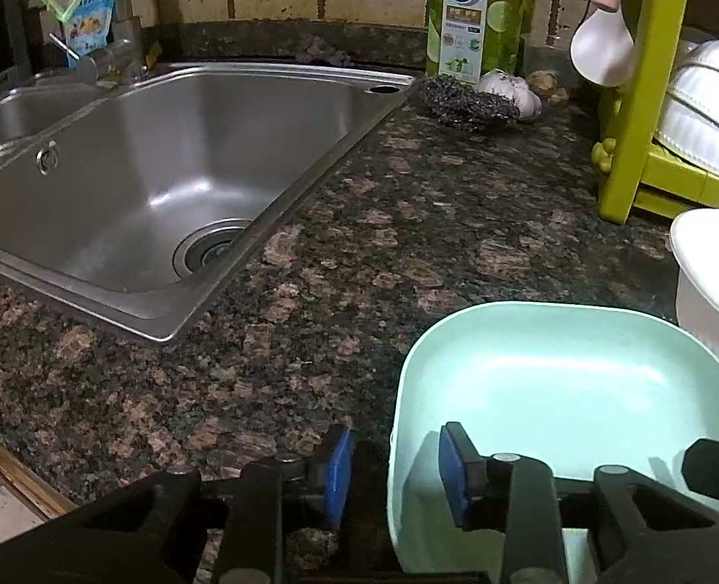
Which is the more faraway one, pixel (392, 125) or pixel (666, 61)?
Answer: Pixel (392, 125).
Estimate depth: pixel (377, 95).
Answer: Roughly 50.4 cm.
What's the spatial distance between pixel (552, 408) and pixel (392, 125)?
Answer: Roughly 32.0 cm.
Judging by depth only, is pixel (676, 106) nearer to the viewer than pixel (552, 408)?
Answer: No.
How far into the scene is pixel (248, 583), counting from the camera?
Answer: Roughly 5.7 cm.
